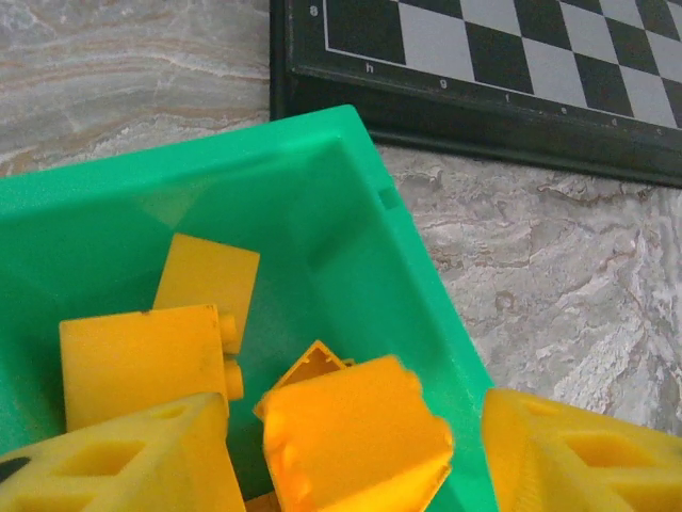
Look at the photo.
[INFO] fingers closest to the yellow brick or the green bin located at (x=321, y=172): the yellow brick
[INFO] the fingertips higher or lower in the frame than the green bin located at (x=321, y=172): lower
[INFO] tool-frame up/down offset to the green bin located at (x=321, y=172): 36 mm up
